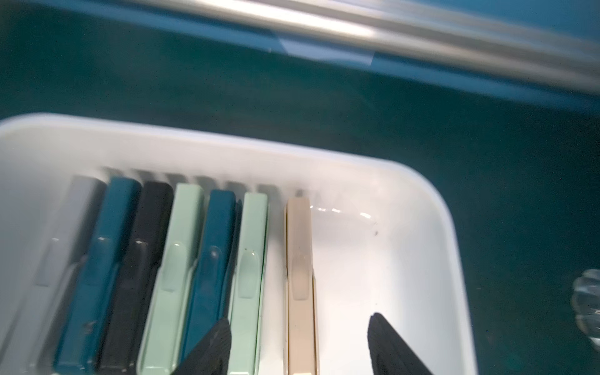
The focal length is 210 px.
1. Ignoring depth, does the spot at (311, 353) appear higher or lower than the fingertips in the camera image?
Lower
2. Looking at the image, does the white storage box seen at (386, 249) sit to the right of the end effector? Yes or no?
Yes
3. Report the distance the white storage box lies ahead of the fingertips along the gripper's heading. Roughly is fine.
4 inches
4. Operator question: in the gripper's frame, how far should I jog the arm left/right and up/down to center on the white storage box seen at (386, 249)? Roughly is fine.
Right: 3 inches, down: 2 inches
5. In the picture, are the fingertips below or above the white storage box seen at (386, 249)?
Below
